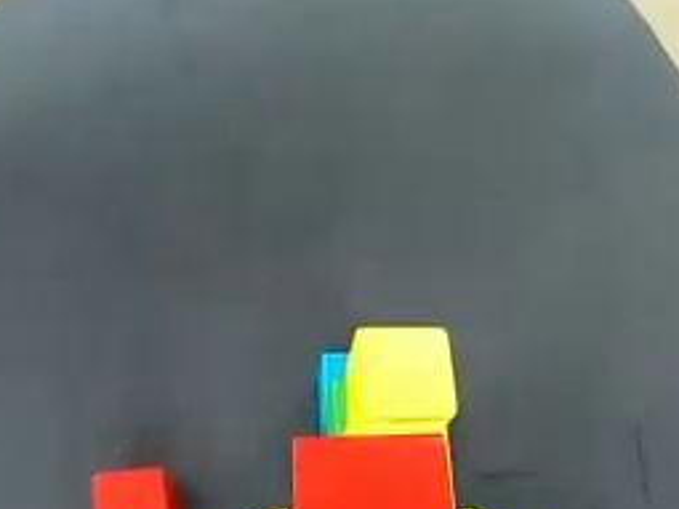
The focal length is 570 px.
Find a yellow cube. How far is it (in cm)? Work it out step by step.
Position in the image: (398, 366)
Edge pixels: (347, 381), (453, 381)
Size in pixels = 453 - 347 = 106 px
True size ≈ 3.3 cm
Distance = focal length × true size / size in pixels = 570 × 3.3 / 106 = 17.7 cm
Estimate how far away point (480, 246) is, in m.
0.317
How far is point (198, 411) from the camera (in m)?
0.244
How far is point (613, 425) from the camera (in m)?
0.274
